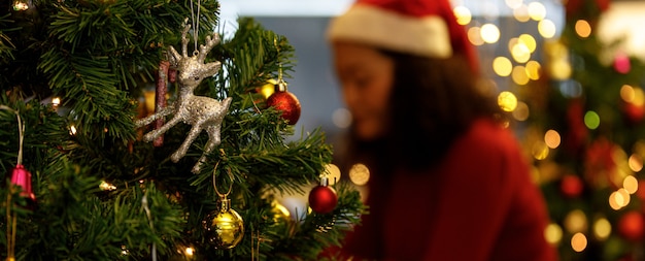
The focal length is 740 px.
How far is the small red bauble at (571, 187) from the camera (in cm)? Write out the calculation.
Edges: (560, 185), (582, 185)
Real size ≈ 7.2 cm
Size in pixels = 582 − 560 = 22 px
Distance from the camera = focal length × real size / size in pixels = 740 × 7.2 / 22 = 242.2 cm
